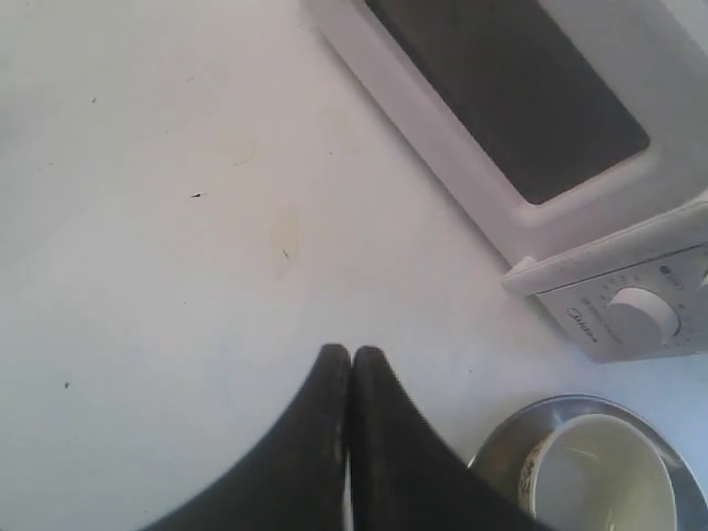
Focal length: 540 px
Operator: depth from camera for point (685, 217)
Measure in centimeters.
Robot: 29.4cm
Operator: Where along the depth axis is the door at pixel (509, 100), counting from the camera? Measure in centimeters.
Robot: 38.3cm
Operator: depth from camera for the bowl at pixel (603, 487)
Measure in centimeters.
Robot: 44.8cm
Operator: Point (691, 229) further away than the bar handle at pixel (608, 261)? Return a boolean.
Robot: false
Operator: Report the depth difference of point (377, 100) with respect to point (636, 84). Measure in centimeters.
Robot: 19.0cm
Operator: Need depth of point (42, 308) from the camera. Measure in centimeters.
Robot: 38.1cm
